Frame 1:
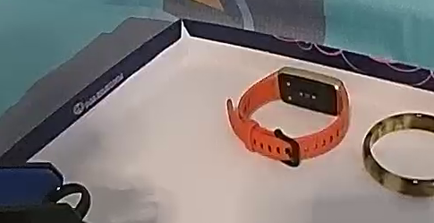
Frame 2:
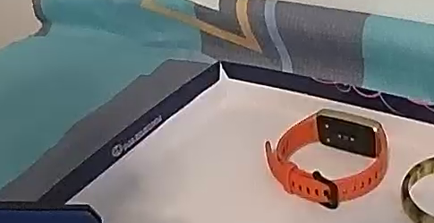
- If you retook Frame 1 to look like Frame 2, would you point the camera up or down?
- Up.
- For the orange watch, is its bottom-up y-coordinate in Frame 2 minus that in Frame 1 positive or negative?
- Negative.
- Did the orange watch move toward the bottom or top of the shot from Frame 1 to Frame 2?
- Bottom.
